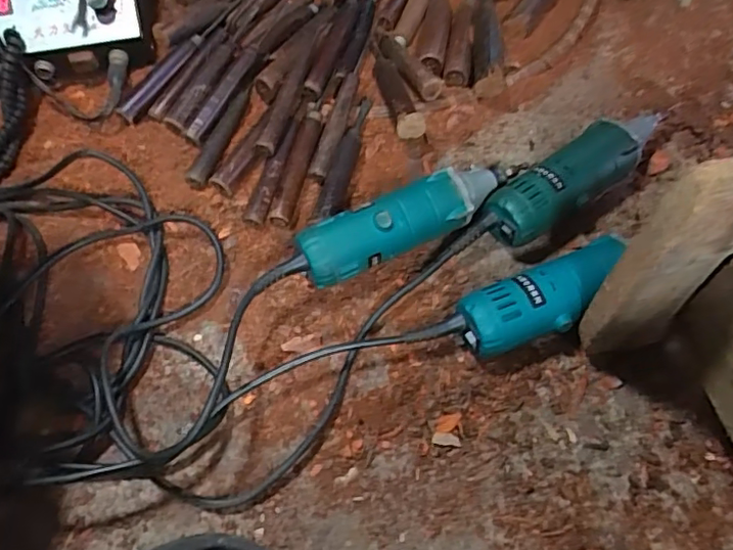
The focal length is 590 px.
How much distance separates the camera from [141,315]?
1.614 ft

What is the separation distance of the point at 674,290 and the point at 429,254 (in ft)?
0.656

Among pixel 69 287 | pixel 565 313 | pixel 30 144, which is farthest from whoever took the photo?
pixel 30 144

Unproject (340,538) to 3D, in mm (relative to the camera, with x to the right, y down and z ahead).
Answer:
(-18, 186, 415)

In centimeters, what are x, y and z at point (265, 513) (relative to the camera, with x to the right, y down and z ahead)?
(-7.3, 17.3, 42.5)

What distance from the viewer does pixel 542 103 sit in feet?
1.929

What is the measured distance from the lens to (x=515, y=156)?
56.3cm

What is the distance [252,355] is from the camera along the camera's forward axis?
0.475 metres

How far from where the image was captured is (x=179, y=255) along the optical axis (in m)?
0.518

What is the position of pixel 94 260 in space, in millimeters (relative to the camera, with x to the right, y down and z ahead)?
(-240, -13, 517)

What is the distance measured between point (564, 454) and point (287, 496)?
20.7 centimetres

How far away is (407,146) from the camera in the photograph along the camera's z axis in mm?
560

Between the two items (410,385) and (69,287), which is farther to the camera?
(69,287)

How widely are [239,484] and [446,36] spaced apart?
0.471 metres

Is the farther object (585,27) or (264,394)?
(585,27)

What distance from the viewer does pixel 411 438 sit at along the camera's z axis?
1.457 feet

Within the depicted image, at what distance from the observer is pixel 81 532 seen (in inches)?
16.64

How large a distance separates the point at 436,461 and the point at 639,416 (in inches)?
6.34

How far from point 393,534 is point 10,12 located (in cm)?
58.2

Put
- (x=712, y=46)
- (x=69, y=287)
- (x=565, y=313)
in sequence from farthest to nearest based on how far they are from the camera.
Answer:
(x=712, y=46) → (x=69, y=287) → (x=565, y=313)

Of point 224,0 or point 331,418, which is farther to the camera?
point 224,0

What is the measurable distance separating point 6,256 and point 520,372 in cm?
45.5

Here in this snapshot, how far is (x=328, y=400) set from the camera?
1.513ft
